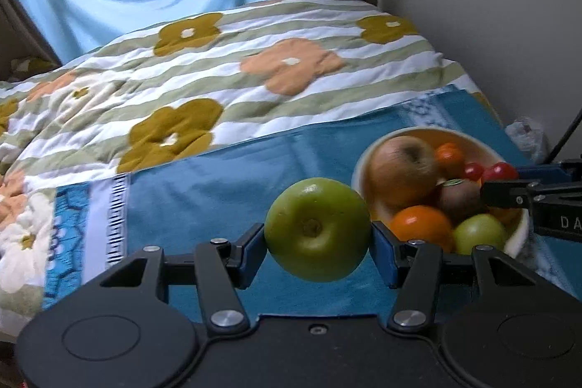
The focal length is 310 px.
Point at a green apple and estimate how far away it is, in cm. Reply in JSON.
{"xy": [318, 224], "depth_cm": 13.3}
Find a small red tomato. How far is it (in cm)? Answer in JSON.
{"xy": [474, 169], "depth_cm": 33.1}
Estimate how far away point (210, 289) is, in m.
0.07
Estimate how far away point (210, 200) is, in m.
0.34
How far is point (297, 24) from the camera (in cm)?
103.5
